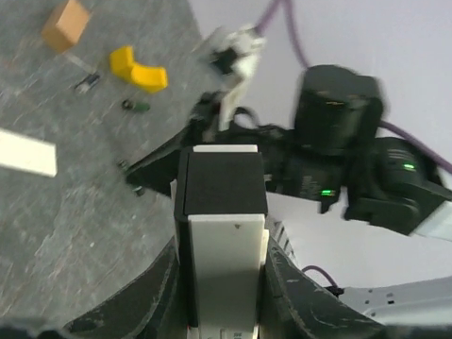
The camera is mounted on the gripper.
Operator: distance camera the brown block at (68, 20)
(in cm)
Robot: The depth is 38.0 cm.
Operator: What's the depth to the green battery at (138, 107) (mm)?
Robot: It's 480 mm away.
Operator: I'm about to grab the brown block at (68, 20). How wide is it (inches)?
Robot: I'd put it at 1.3 in.
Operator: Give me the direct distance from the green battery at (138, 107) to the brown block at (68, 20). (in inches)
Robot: Best guess: 4.9 in.
